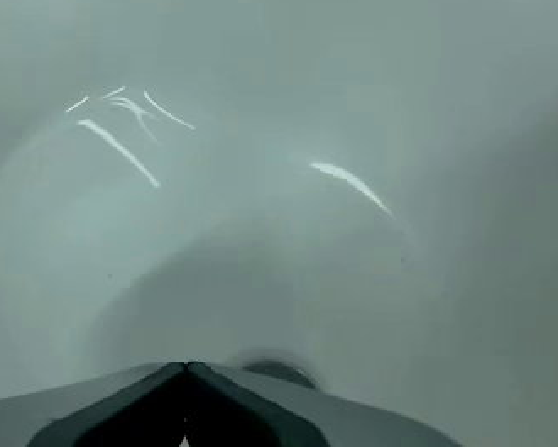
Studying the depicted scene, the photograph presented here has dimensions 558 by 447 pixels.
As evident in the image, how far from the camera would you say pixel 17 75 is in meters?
0.31

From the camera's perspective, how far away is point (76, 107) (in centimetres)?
38.6

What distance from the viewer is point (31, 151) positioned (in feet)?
1.15

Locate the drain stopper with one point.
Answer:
(281, 371)

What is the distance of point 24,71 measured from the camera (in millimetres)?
319

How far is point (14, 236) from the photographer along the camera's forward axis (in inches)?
11.11
